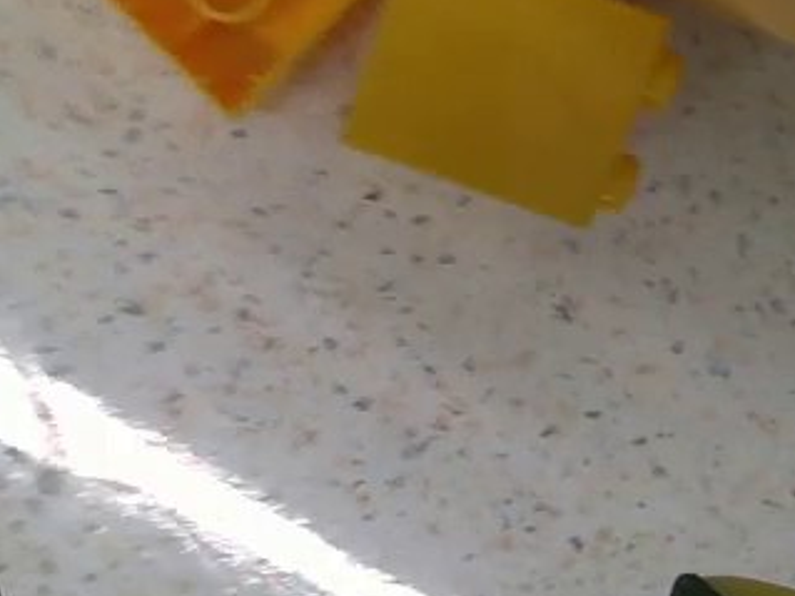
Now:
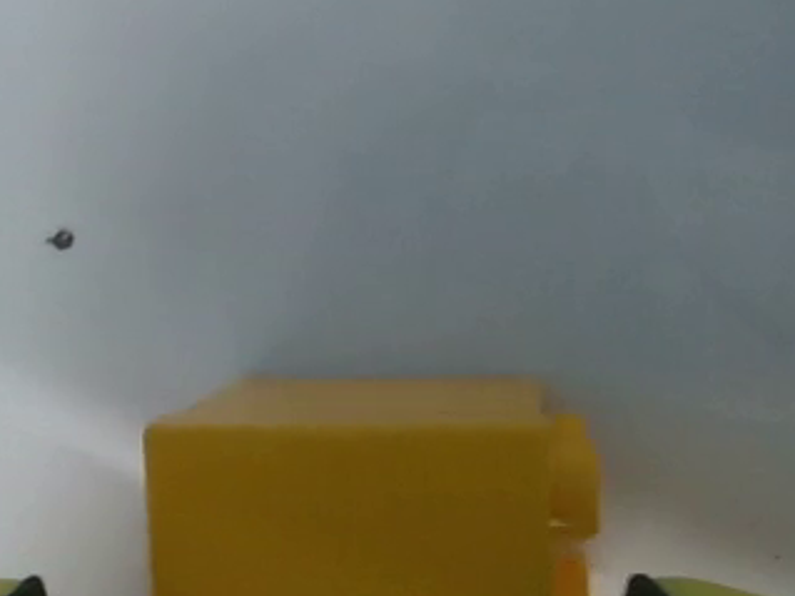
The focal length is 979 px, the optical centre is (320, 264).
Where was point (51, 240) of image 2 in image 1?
out of view
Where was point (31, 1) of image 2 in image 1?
out of view
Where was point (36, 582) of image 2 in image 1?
on the gripper
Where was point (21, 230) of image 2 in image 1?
out of view
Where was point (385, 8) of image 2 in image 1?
out of view
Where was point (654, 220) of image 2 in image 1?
out of view
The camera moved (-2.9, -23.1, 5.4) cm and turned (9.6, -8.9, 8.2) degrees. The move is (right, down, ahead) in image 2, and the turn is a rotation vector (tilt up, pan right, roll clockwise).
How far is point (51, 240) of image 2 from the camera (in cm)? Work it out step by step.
Same point in image 1: out of view, so can't triangulate
Depth by eye ≈ 13.1 cm
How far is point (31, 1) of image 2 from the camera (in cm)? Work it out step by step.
Same point in image 1: out of view, so can't triangulate
Depth by eye ≈ 13.0 cm
